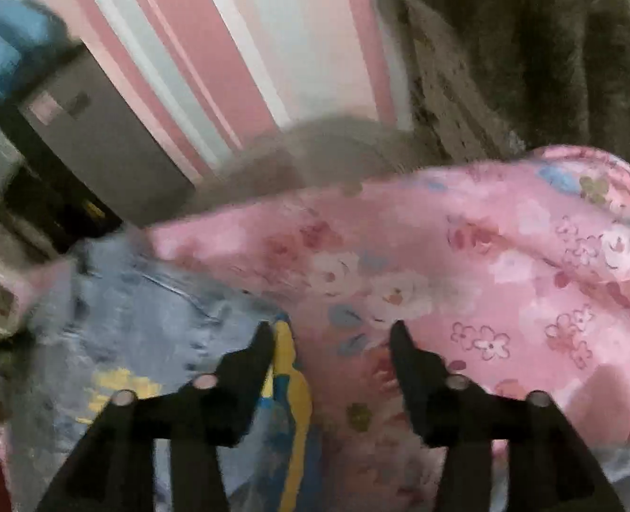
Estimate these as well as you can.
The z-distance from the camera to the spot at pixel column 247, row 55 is 0.50 metres.
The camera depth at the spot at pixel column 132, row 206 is 0.57 metres.
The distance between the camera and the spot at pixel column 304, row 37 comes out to 0.47 metres.
